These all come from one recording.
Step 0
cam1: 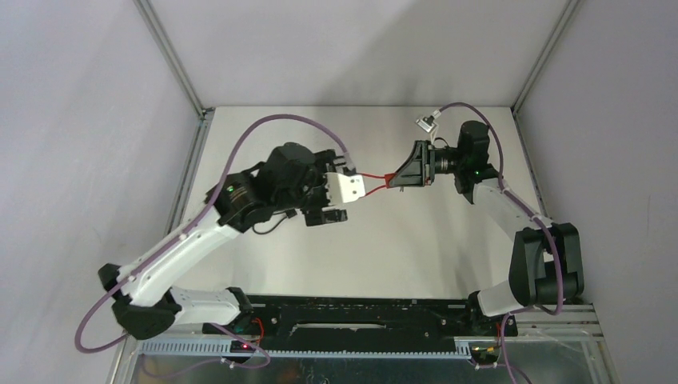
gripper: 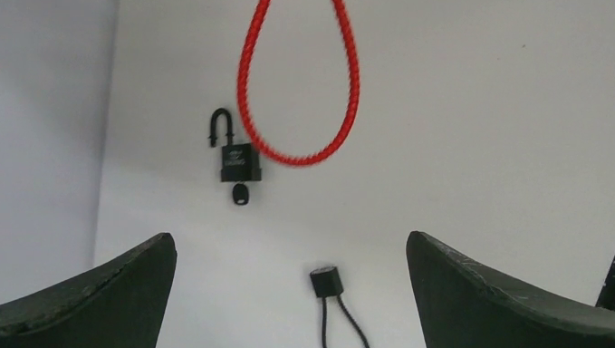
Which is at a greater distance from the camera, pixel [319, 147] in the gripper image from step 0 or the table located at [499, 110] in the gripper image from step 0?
pixel [319, 147] in the gripper image from step 0

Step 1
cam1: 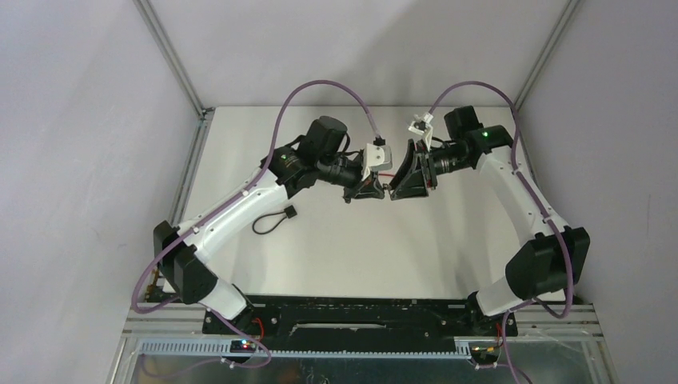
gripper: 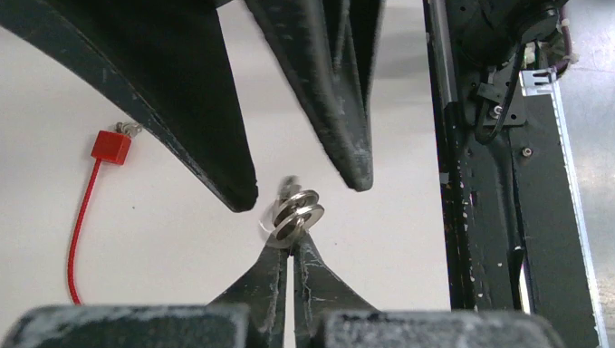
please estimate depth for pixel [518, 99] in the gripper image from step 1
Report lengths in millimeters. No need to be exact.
453

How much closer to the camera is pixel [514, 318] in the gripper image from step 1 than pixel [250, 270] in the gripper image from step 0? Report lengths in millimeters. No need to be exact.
489

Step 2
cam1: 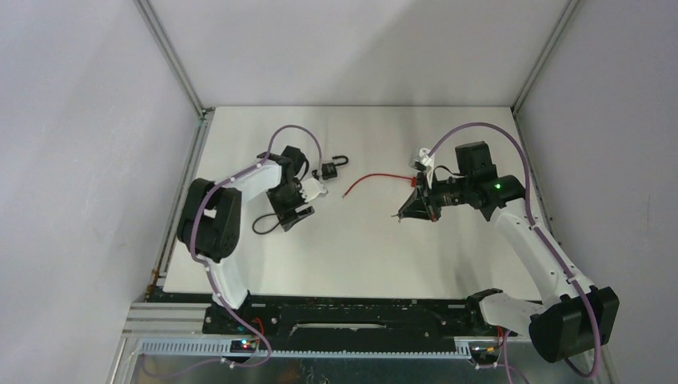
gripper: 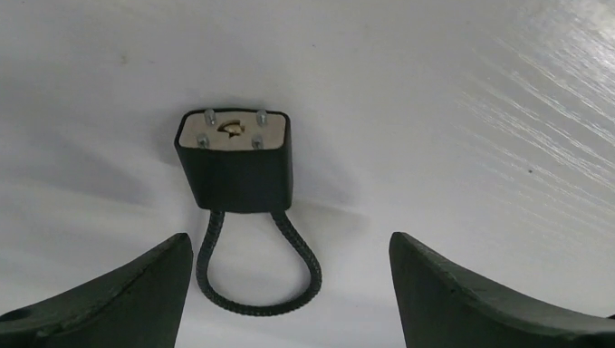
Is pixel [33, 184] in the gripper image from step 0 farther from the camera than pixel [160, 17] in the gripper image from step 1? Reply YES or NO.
YES

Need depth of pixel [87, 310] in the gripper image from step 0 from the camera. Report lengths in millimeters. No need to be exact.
83

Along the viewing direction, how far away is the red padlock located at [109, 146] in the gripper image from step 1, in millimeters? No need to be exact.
419

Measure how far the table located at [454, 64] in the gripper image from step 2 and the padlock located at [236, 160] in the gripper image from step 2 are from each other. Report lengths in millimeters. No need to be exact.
70

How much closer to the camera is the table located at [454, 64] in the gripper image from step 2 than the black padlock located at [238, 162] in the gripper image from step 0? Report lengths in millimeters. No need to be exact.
376

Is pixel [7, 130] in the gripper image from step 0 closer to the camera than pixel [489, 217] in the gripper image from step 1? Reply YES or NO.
NO

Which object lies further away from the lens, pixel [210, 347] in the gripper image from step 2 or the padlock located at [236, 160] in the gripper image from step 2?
pixel [210, 347] in the gripper image from step 2

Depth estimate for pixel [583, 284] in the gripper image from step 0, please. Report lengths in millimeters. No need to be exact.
348

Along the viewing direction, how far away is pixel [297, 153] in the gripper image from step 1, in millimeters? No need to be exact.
437

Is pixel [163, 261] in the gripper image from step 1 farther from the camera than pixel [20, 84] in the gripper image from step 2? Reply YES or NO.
YES

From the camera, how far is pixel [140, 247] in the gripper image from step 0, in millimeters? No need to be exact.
119

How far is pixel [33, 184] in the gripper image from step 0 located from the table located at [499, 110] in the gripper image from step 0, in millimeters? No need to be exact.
638

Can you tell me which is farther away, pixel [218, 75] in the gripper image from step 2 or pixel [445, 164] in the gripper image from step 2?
pixel [445, 164] in the gripper image from step 2

